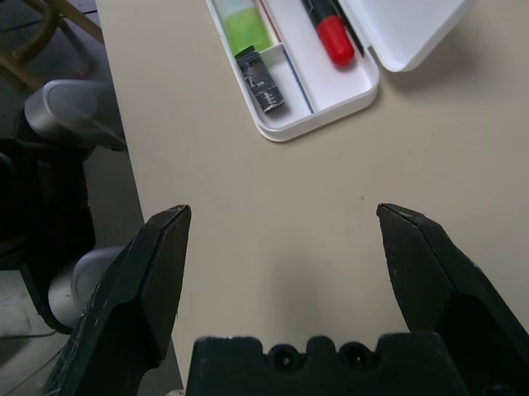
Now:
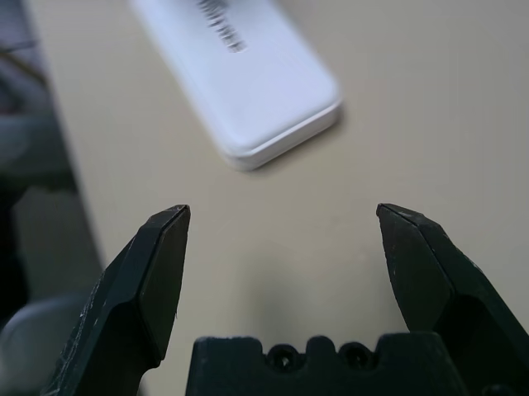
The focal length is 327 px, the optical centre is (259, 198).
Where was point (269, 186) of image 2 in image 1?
[299, 162]
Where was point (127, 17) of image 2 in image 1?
out of view
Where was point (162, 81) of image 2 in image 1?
[209, 56]
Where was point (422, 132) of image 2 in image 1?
[460, 118]
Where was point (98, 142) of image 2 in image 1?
[150, 112]
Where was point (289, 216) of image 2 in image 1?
[315, 192]
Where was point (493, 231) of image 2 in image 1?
out of view
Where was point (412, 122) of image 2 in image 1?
[450, 107]
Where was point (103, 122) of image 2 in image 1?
[155, 94]
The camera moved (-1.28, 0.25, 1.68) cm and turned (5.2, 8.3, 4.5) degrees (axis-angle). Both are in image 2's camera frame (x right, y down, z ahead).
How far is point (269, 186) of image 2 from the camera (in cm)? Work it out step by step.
In image 1: (299, 162)
Lens distortion: small
With the camera's turn undone = (299, 162) rotated by (-5.2, -8.3, -4.5) degrees = (250, 191)
Shift in x = 250 − 269 = -19 px
Pixels from centre = 250 − 259 = -9 px
Depth = (focal length × move right − pixels from centre × move ahead) ÷ shift = (327 × (-1.28) − (-9) × 1.68) ÷ (-19) = (-418.56 − (-15.12)) ÷ (-19) = -403.44 ÷ (-19) = 21.2 cm
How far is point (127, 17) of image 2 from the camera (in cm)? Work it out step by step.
In image 1: out of view, so can't triangulate
Estimated depth ≈ 26.3 cm
